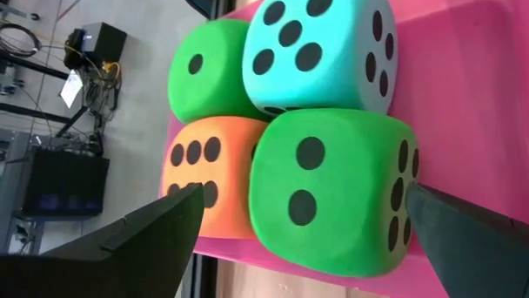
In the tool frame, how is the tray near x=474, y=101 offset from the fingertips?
Right 0.110 meters, up 0.021 meters, forward 0.077 meters.
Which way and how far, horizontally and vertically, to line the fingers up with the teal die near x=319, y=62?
Right 0.010 meters, up 0.045 meters.
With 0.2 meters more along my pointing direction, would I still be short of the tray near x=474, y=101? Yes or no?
No.
